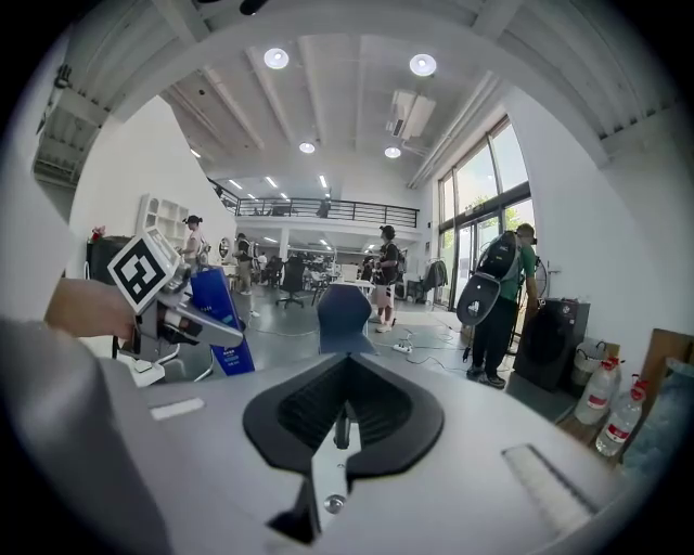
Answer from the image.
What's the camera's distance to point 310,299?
Roughly 426 centimeters.

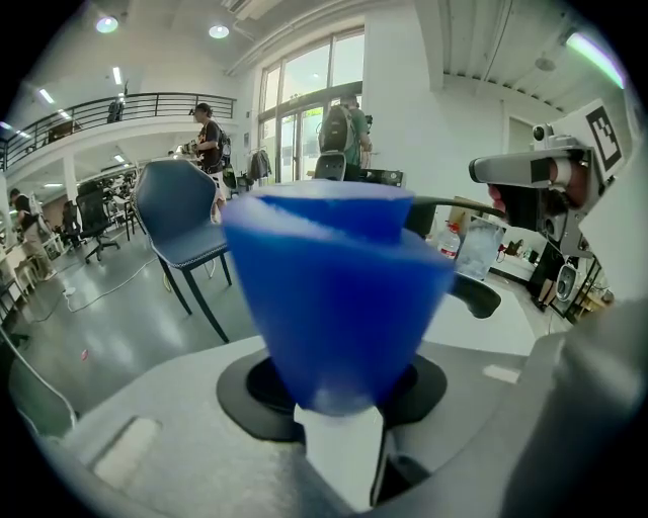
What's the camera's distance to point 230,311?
Roughly 77 centimeters.

